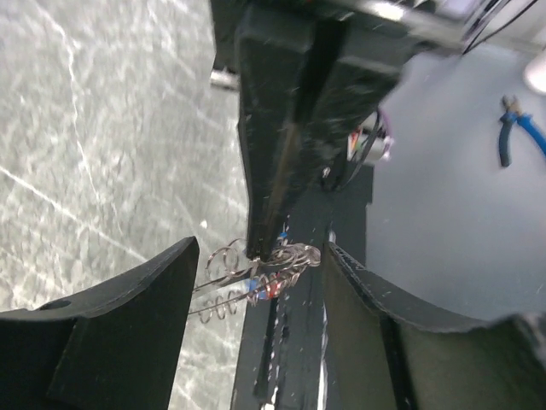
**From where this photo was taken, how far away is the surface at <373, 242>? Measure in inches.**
18.5

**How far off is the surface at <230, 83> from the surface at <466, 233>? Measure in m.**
0.467

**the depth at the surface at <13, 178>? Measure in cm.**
41.9

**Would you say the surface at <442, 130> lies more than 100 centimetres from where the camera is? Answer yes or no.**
no

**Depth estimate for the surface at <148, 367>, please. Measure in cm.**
9.3

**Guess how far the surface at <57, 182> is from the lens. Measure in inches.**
16.8

